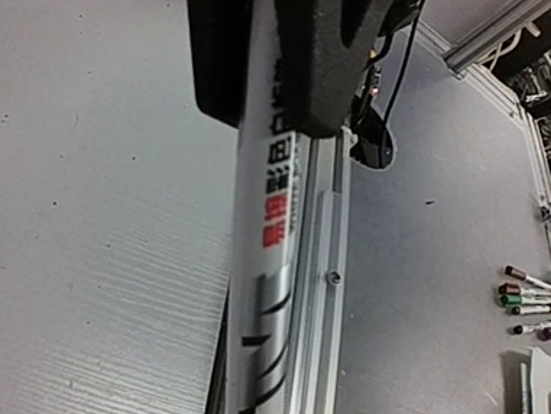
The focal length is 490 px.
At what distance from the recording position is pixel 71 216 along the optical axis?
0.311 meters

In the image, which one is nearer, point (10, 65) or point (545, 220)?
point (10, 65)

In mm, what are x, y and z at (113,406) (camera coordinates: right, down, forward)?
(-99, 123, 276)

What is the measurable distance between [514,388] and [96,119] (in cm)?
52.8

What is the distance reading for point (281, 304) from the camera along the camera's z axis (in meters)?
0.076

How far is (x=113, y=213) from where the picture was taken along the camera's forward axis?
0.330 meters

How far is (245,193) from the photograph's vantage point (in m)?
0.075

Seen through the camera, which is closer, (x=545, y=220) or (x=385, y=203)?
(x=385, y=203)

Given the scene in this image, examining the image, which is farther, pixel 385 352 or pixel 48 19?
pixel 385 352

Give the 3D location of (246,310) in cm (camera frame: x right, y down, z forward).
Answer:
(-0.4, 1.6, 7.5)

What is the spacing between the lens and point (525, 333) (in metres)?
0.569

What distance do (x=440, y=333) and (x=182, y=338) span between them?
27.5cm

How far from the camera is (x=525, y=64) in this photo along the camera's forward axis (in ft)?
4.924

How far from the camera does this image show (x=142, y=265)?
0.328m

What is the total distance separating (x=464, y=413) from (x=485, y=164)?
1.224 ft

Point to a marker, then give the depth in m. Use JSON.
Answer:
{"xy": [262, 285], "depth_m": 0.074}

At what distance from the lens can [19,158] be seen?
0.304 metres
